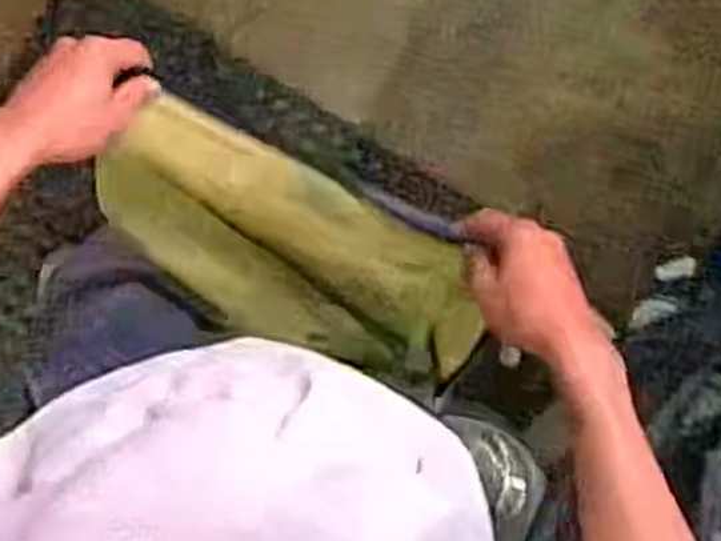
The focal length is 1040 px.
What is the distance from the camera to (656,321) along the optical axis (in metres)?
1.484

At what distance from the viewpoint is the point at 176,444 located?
0.546 metres

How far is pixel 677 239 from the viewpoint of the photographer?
1691 mm

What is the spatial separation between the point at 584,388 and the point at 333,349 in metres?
0.251

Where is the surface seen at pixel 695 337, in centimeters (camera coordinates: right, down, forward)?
(44.0, 8.8, 140.8)

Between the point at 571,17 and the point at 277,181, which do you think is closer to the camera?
the point at 277,181

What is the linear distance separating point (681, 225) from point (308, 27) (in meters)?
0.676

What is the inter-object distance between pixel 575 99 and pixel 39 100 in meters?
1.190

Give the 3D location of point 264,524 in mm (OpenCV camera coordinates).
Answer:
(-48, 125, 517)

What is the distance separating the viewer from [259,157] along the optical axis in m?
0.804

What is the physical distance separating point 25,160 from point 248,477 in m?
0.257

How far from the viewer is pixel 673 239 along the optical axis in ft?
5.556

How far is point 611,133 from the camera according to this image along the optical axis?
1.713 metres

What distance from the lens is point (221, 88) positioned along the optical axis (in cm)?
169.3

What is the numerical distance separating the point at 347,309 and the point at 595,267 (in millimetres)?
913

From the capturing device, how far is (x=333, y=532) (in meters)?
0.531

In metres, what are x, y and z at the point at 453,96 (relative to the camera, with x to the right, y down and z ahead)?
(0.150, -0.284, 1.688)

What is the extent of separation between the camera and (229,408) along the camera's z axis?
0.591 meters

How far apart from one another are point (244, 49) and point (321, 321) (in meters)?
0.915

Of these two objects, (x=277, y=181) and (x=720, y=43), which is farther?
(x=720, y=43)
